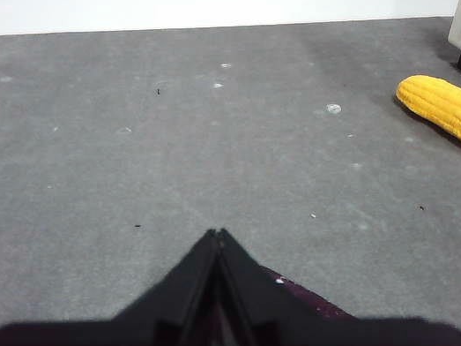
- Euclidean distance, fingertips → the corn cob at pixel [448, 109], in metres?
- About 0.348 m.
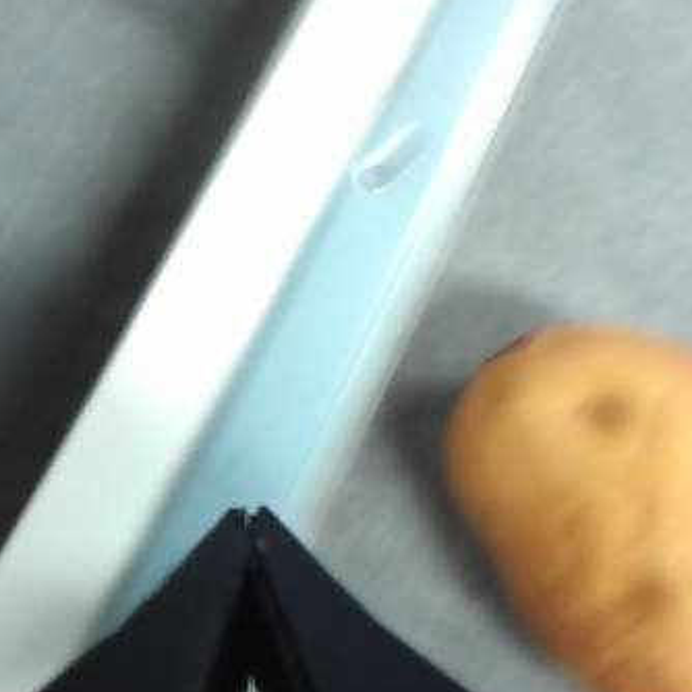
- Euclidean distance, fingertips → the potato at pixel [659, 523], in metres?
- About 0.091 m.
